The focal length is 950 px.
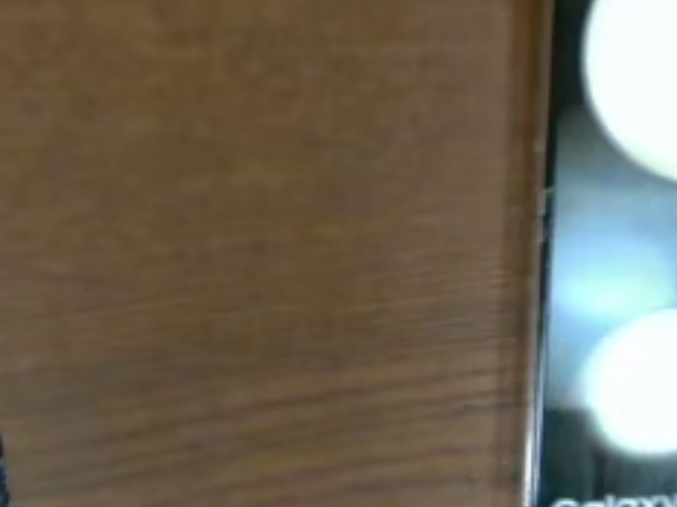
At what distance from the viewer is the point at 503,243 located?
0.202 m

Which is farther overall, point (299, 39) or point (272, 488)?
point (272, 488)

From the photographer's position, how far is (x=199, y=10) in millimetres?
184

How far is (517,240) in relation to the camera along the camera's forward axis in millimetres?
203

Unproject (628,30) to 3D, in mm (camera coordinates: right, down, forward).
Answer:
(61, -47, 189)

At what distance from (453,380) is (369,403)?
19mm

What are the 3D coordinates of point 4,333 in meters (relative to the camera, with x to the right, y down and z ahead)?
(-0.063, 0.015, 0.194)

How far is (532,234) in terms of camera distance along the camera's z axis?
0.665 ft

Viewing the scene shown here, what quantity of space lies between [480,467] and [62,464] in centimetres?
8.7

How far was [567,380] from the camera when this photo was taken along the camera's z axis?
0.206 metres

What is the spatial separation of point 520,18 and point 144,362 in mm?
104

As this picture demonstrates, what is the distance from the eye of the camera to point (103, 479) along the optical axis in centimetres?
20.4

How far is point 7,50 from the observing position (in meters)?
0.182

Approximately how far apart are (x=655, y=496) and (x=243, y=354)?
0.099 metres

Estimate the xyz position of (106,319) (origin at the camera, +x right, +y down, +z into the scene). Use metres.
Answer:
(-0.045, 0.012, 0.196)

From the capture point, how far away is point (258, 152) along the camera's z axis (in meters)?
0.192

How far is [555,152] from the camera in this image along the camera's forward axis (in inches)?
7.59

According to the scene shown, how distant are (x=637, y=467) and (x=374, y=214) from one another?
84 millimetres

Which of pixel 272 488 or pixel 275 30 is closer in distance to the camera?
pixel 275 30
